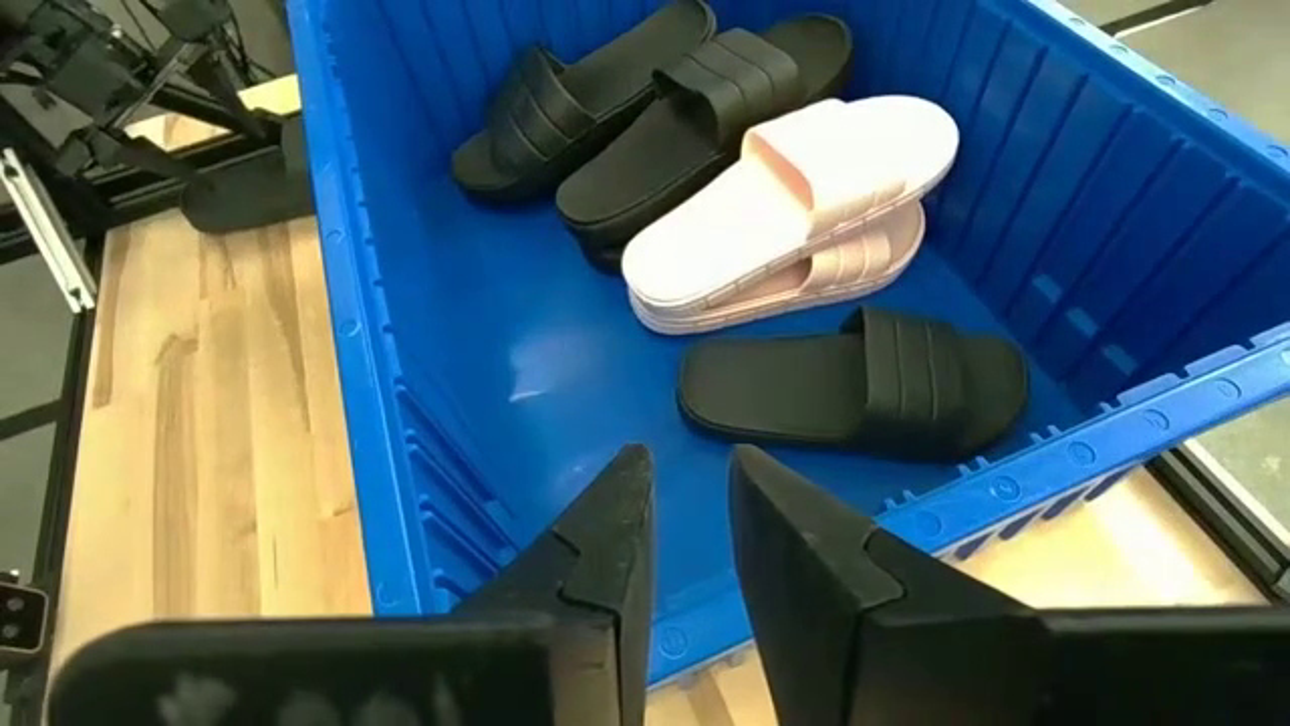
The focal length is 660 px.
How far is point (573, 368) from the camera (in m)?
0.52
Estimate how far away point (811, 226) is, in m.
0.45
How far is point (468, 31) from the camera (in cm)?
57.6
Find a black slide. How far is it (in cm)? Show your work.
Position in the image: (567, 107)
Opposite edges: (535, 47), (621, 132)
Size in the image = √((621 − 535)² + (132 − 47)²) = 121 px
Actual size ≈ 10.8 cm
Distance from the camera = focal length × actual size ÷ size in the image = 660 × 10.8 ÷ 121 = 58.9 cm
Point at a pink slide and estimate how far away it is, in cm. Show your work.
Position in the image: (839, 164)
Opposite edges: (628, 247), (946, 173)
Size in the image = √((946 − 628)² + (247 − 173)²) = 326 px
Actual size ≈ 22.8 cm
Distance from the camera = focal length × actual size ÷ size in the image = 660 × 22.8 ÷ 326 = 46.2 cm
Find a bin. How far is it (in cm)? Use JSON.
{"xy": [1109, 245], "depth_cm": 38.8}
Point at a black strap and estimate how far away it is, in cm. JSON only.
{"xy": [736, 71], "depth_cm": 49.1}
